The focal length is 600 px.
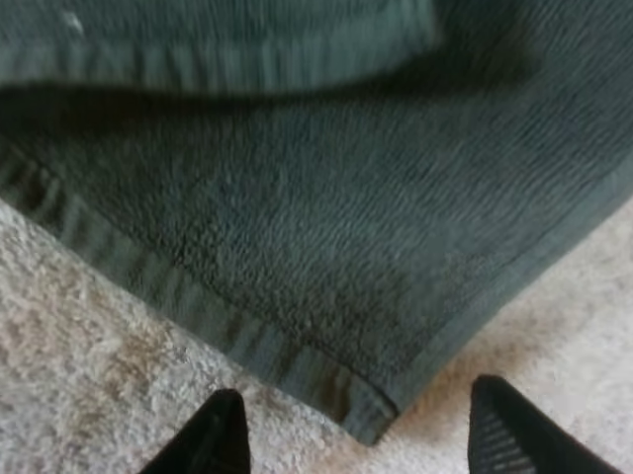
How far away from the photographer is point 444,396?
0.547 feet

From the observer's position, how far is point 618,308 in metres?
0.167

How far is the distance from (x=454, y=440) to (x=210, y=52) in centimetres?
12.2

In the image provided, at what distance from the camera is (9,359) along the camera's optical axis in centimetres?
15.8

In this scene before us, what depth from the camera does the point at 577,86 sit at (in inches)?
6.24

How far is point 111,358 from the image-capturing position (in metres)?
0.160

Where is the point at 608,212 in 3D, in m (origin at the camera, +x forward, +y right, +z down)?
(0.163, 0.075, -0.009)

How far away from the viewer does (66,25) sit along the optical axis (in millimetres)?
149

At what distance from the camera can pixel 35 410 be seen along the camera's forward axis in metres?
0.160

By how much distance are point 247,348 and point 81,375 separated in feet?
0.145

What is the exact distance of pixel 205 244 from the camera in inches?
6.20

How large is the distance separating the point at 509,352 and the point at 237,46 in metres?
0.108

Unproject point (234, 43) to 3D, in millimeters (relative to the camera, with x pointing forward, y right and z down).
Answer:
(152, -24, -51)

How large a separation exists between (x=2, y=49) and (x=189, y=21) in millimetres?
46

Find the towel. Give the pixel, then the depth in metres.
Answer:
(298, 227), 0.158 metres
